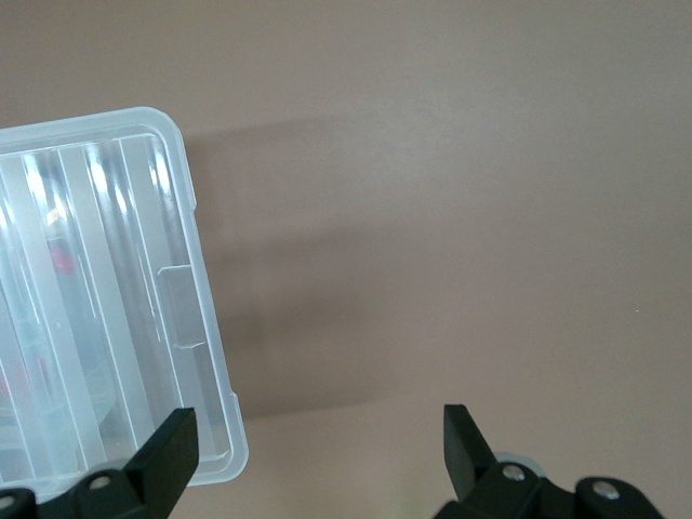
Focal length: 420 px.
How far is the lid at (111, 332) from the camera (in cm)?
44.2
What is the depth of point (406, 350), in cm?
61.4
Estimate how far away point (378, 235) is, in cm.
58.5
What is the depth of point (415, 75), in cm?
54.7
